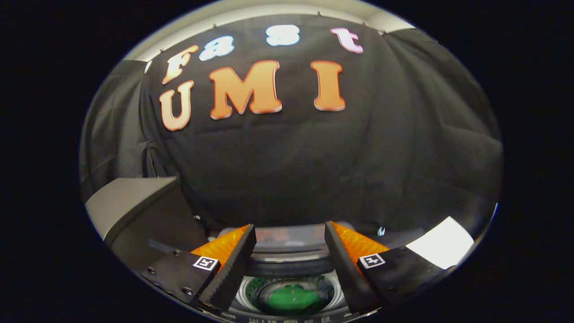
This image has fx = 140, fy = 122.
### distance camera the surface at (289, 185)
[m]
0.853 m

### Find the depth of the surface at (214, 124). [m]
0.700 m

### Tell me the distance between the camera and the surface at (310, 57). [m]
0.583 m

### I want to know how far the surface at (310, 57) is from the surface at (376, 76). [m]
0.433 m

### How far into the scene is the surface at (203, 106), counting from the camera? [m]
0.650 m

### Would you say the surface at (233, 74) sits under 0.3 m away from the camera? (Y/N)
N

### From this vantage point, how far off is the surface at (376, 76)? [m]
0.612 m

